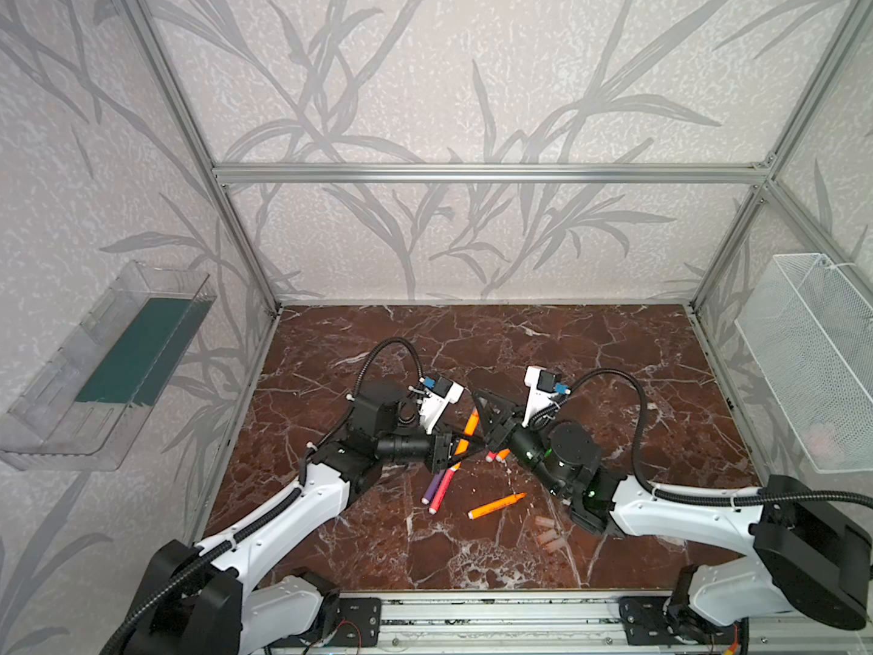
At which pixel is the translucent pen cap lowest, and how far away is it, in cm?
(549, 537), 84.0 cm
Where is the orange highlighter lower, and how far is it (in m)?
(485, 508), 0.878 m
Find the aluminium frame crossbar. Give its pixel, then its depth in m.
(224, 175), 0.956 m
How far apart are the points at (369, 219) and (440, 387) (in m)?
0.56
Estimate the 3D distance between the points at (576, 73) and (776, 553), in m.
0.82
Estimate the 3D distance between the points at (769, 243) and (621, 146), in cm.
40.5
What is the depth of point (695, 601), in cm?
62.4
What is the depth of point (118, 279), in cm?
72.5
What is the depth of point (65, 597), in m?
0.63
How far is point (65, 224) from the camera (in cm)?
63.9
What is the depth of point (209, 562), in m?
0.43
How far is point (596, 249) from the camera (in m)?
1.16
